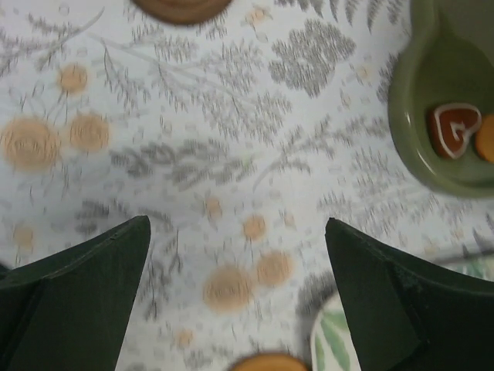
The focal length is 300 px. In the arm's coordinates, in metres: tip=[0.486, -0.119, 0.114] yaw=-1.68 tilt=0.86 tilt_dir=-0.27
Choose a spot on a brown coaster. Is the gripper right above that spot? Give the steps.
Brown coaster: pixel (177, 11)
Where the gripper would land: (217, 207)
Offset right in the picture ≈ -0.031 m
Offset up in the picture ≈ 0.143 m
Picture right, in the arm's axes = (cos(yaw), sin(yaw)) = (cos(-1.68), sin(-1.68)) = (-0.109, -0.994)
Picture up, in the arm's axes = (-sin(yaw), cos(yaw)) = (0.994, -0.109)
Move = offset right × picture right + offset up × picture up = -0.031 × (-0.109, -0.994) + 0.143 × (0.994, -0.109) = (0.146, 0.015) m
New position = tip + move = (0.486, -0.119) + (0.146, 0.015) = (0.632, -0.104) m
Distance to move = √(0.146² + 0.015²) = 0.147 m
Lined up (within 0.02 m)? 0.147 ≥ 0.02, so no
